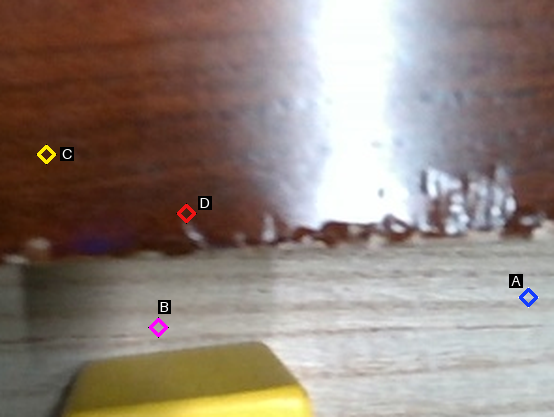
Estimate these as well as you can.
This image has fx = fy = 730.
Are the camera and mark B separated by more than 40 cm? No
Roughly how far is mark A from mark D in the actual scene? Around 13.7 cm
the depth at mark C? Around 9.5 cm
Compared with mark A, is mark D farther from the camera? No
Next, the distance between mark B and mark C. Around 9.9 cm
